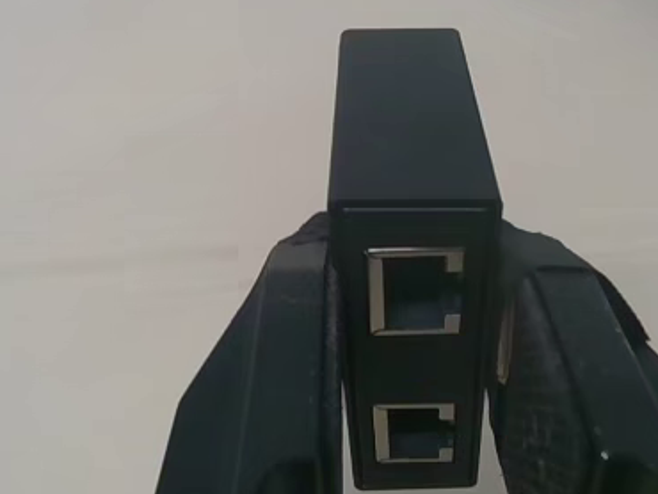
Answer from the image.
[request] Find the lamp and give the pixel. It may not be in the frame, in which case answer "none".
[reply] none
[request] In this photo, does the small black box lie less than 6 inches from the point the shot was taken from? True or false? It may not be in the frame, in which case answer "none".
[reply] true
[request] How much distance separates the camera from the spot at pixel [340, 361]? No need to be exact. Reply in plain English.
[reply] From the viewpoint of this photo, the spot at pixel [340, 361] is 3 inches away.
